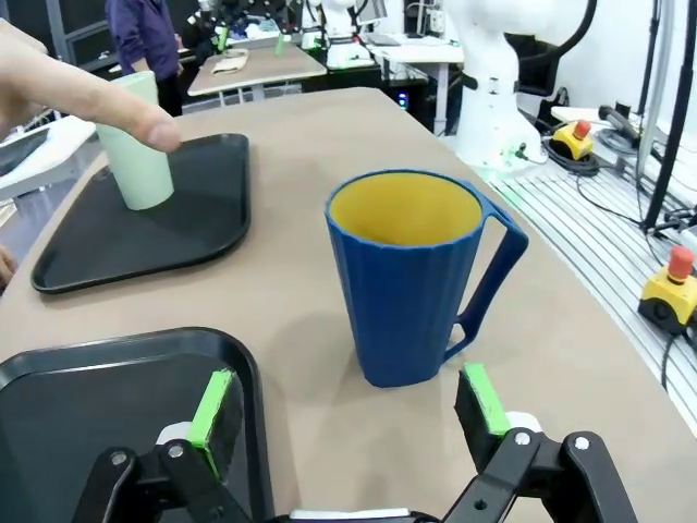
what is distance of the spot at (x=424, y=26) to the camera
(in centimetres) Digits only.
377.0
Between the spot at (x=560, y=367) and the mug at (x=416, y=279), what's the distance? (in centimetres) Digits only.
15.3
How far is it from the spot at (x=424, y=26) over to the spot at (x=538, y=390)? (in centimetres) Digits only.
455.6
